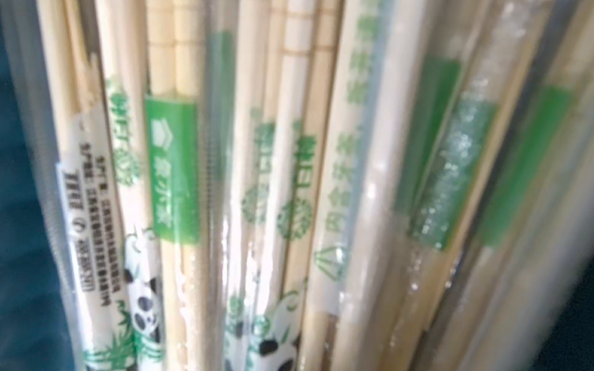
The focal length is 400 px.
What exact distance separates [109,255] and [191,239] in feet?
0.076

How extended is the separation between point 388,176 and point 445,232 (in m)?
0.016

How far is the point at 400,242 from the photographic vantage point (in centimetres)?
7.7

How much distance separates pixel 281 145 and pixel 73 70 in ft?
0.145

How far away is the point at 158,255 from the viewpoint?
3.31 inches

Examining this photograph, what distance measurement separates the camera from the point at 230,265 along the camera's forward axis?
0.080 m

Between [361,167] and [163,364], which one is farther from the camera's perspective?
[163,364]

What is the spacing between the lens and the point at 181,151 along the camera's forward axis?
74 millimetres

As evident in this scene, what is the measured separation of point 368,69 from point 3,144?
3.42 inches

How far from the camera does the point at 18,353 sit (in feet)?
0.358

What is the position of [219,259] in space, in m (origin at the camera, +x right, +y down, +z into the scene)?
(-0.016, 0.015, 0.082)

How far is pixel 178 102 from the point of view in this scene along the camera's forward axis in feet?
0.236

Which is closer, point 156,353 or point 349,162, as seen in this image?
point 349,162

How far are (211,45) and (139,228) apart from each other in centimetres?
3.8

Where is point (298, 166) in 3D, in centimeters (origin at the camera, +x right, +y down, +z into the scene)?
(0.0, -0.3, 7.2)

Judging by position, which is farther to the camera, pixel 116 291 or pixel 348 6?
pixel 116 291

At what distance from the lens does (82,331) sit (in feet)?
0.295

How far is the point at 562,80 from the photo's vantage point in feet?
0.221

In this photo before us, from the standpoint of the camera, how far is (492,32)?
6.8 centimetres

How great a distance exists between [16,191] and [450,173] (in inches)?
4.03

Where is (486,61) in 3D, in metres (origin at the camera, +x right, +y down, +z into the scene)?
(0.030, -0.018, 0.069)
